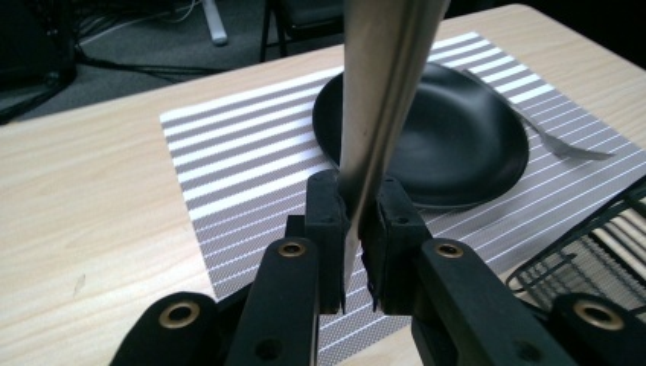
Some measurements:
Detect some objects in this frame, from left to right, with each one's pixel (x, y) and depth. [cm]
1. striped placemat: [243, 163], 32.3 cm
2. black bowl: [459, 145], 33.4 cm
3. silver fork: [558, 147], 34.3 cm
4. black wire basket: [604, 255], 26.9 cm

